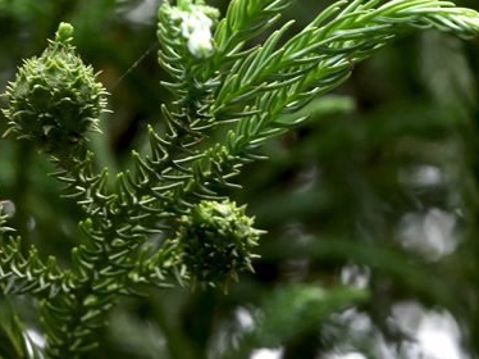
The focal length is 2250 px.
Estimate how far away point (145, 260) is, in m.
0.40
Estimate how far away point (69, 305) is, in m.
0.40
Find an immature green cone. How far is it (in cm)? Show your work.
Position in the image: (54, 98)
Endpoints: (48, 153), (65, 22)
Apparent span = √((65 − 48)² + (153 − 22)²) = 132 px
Actual span ≈ 2.2 cm
Depth = focal length × actual span ÷ apparent span = 2250 × 2.2 ÷ 132 = 37.5 cm
